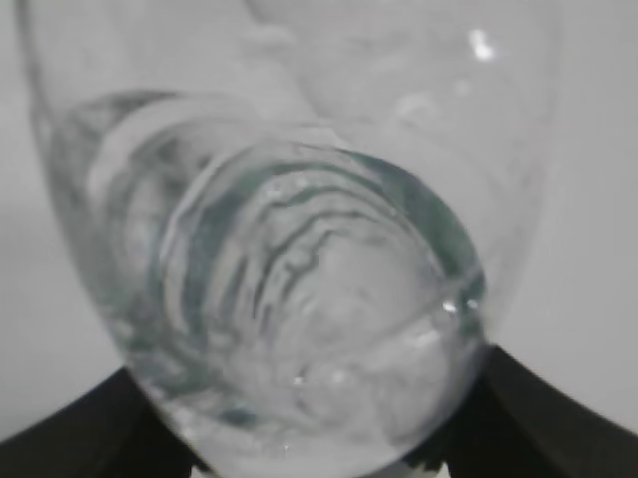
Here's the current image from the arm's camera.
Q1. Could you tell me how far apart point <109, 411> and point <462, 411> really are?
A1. Roughly 6.3cm.

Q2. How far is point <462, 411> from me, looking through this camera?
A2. Its depth is about 9.5cm.

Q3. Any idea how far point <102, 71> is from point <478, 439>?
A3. Roughly 30.0cm.

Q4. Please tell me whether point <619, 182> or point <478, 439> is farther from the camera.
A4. Point <619, 182> is deeper.

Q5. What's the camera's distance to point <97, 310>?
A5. 24.6cm or so.

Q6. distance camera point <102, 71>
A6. 30.3cm or so.

